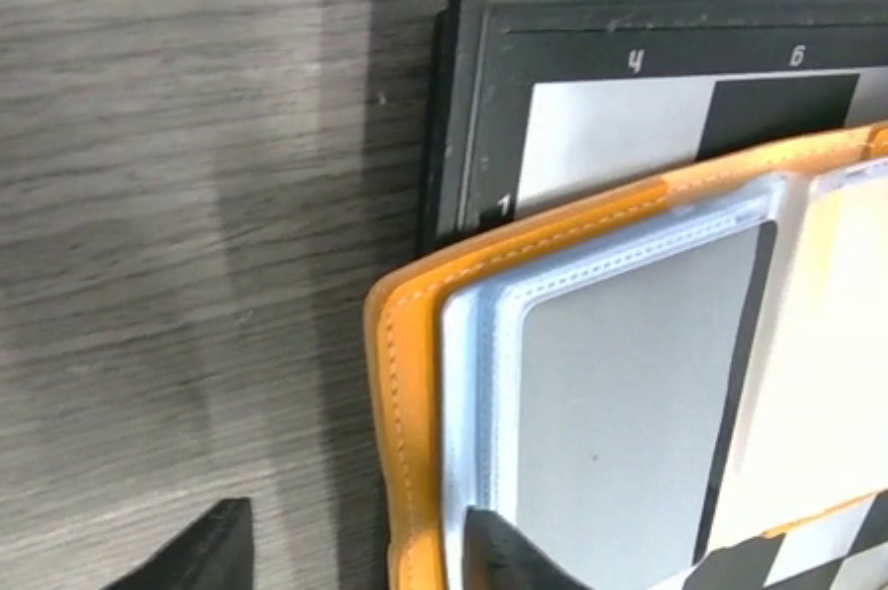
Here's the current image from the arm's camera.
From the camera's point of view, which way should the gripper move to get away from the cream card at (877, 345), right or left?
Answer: left
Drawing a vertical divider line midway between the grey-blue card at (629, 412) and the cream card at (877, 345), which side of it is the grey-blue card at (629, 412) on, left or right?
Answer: left
